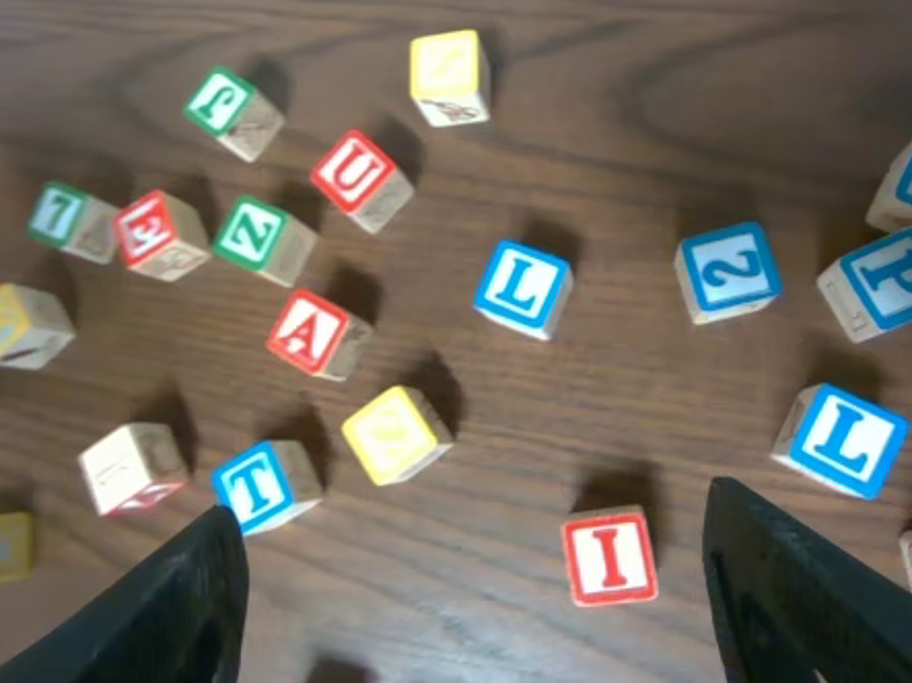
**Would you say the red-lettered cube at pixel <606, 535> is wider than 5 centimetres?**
no

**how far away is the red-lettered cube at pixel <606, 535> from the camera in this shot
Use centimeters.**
~24.1 centimetres

